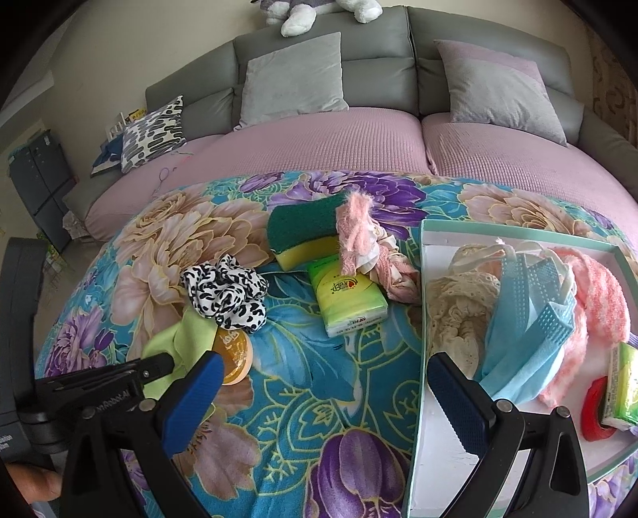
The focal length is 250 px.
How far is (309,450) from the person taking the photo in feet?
0.439

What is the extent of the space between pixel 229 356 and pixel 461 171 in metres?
0.443

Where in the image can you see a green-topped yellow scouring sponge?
[303, 236]

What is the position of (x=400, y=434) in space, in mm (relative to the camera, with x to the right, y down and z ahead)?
(50, 98, 130)

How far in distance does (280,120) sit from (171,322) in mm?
690

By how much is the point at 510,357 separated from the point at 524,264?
2.04 inches

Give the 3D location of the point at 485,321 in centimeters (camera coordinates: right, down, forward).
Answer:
(10.7, 2.7, 13.5)

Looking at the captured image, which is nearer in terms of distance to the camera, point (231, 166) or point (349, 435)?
point (349, 435)

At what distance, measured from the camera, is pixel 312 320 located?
0.195m

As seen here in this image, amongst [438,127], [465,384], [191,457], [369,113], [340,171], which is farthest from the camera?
[369,113]

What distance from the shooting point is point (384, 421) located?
0.137 metres

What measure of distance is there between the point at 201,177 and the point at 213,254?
1.085 feet

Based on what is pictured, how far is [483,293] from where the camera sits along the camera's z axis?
0.443ft

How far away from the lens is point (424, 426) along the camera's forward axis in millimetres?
128

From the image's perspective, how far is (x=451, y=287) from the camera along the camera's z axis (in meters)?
0.150

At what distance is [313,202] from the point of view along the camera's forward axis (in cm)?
24.9

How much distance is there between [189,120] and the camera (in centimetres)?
88.6

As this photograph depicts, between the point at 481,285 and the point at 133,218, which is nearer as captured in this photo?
the point at 481,285
